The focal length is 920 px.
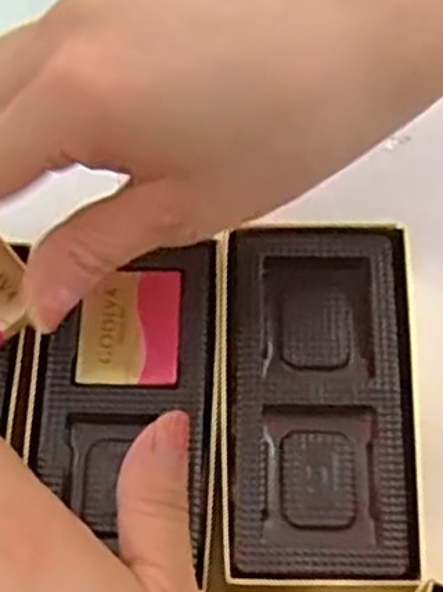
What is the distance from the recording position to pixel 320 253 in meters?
0.299

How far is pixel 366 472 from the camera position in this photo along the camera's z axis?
0.895 ft

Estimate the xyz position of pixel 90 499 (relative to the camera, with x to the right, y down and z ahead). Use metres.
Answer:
(-0.039, 0.062, 0.271)

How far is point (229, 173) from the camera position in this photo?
23.7 cm

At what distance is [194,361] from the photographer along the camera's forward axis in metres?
0.283

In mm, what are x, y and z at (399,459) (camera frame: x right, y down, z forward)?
(53, 49, 274)

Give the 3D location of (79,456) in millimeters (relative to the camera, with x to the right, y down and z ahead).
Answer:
(-44, 49, 276)

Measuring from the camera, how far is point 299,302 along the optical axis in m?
0.295

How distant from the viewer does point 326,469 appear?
0.899 feet

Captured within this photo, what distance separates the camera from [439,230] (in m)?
0.335

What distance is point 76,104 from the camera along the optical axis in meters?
0.226

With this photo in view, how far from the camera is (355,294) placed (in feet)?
0.969
